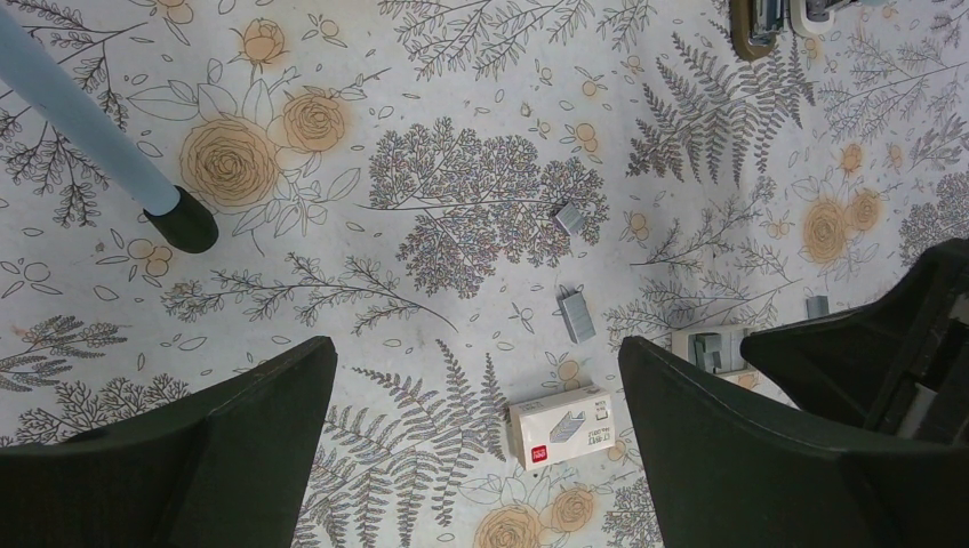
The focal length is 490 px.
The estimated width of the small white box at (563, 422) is 3.4 centimetres.
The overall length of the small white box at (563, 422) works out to 5.6 centimetres.
